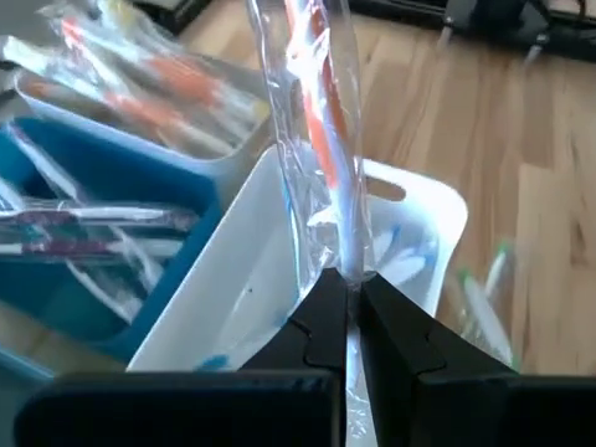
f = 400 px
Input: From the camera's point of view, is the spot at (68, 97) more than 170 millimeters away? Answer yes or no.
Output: Yes.
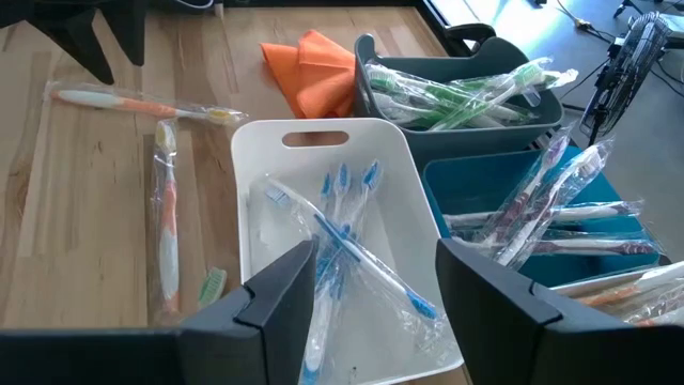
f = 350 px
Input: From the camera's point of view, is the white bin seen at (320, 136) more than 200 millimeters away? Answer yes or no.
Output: Yes.
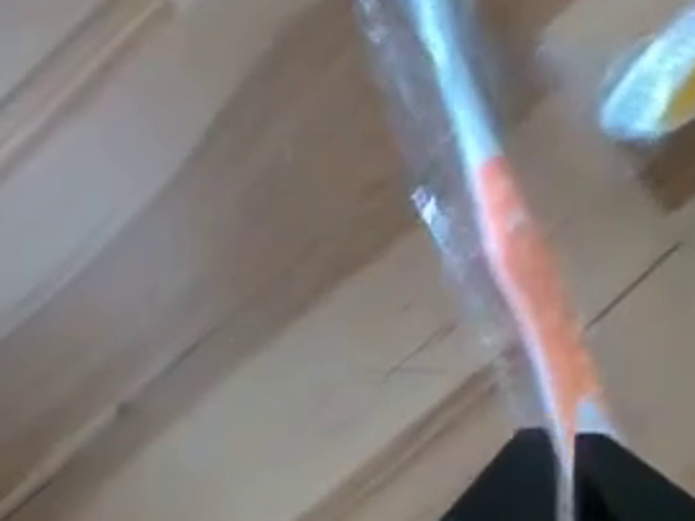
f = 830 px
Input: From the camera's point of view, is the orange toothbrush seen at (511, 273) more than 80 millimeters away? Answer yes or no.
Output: Yes.
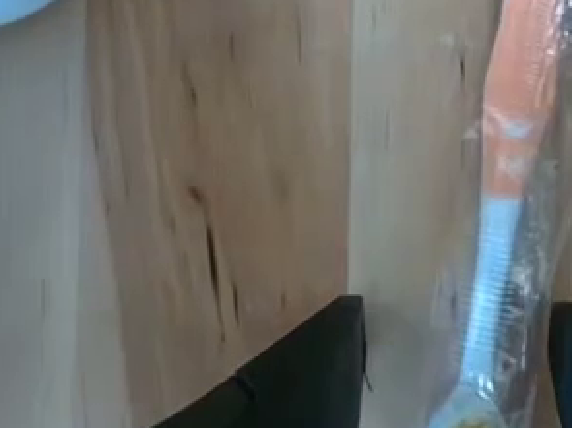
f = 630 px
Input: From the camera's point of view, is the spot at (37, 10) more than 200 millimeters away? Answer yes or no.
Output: No.
